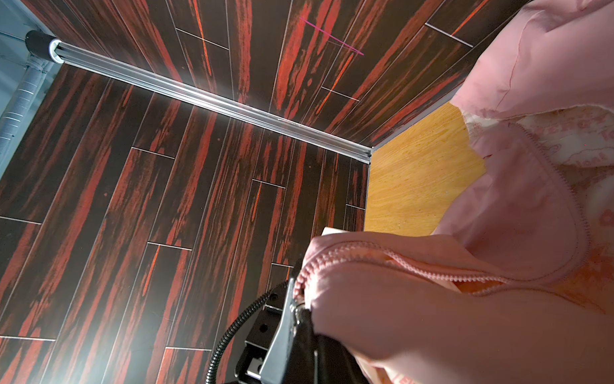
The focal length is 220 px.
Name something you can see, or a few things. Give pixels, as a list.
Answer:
- pink zipper teeth [403, 263]

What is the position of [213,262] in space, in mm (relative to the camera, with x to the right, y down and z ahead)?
(-266, 190, 647)

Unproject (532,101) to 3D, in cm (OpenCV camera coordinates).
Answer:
(31.8, -12.0, 30.6)

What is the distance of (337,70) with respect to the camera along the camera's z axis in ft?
1.687

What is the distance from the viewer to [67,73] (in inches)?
25.17

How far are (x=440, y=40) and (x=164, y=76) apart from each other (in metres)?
0.717

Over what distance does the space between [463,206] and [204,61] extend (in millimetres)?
646

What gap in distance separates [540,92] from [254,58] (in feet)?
1.718

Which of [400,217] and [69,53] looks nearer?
[400,217]

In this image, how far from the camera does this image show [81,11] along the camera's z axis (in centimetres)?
50.1

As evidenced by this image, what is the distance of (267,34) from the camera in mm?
460

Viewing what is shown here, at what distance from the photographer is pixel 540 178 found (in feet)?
0.861

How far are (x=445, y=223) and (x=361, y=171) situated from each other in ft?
1.603

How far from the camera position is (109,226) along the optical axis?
0.596 meters

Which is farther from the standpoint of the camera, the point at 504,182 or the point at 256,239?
the point at 256,239

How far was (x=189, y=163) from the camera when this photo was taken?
68.2 centimetres

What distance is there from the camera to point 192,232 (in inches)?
25.49

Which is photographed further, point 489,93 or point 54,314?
point 54,314
